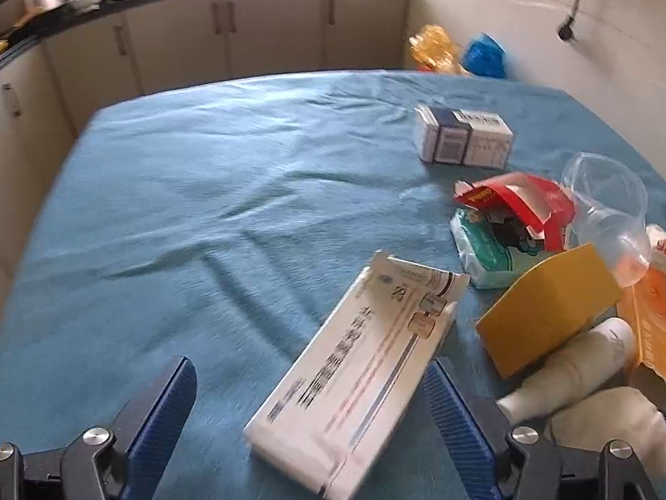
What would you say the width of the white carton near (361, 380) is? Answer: 5.0 cm
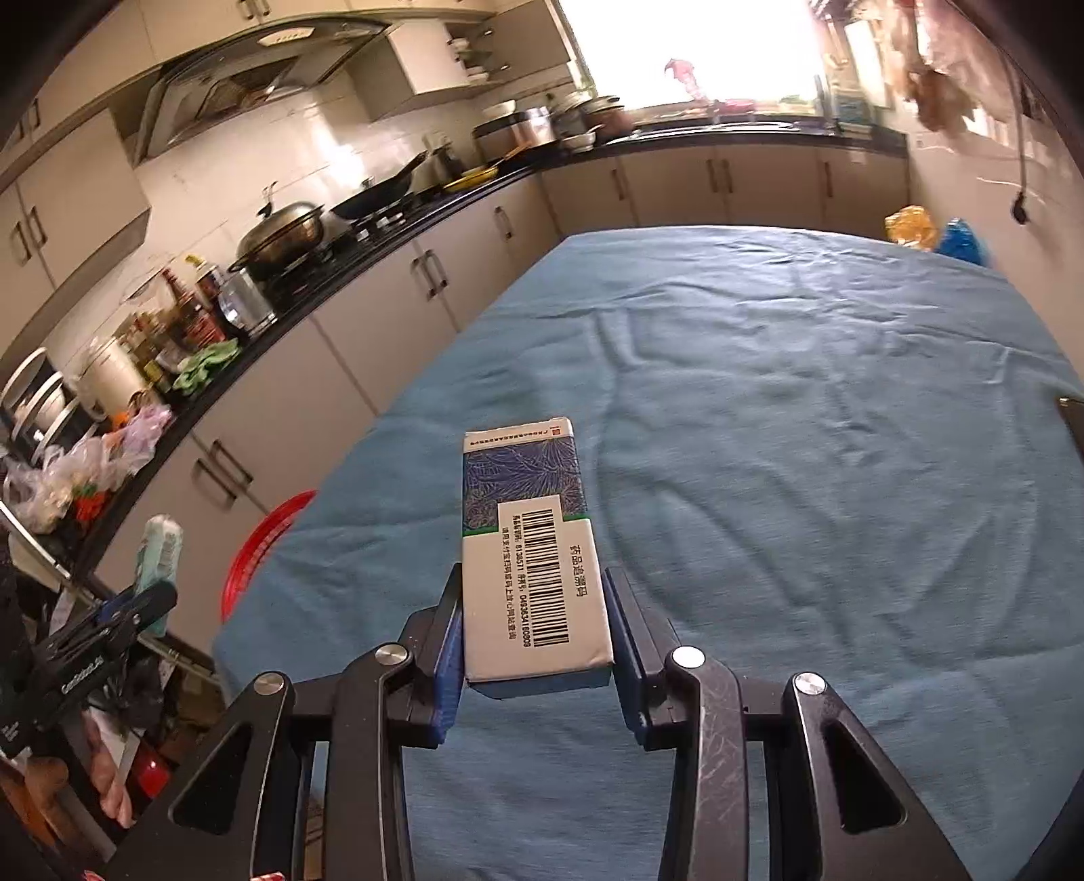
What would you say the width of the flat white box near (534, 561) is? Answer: 3.3 cm
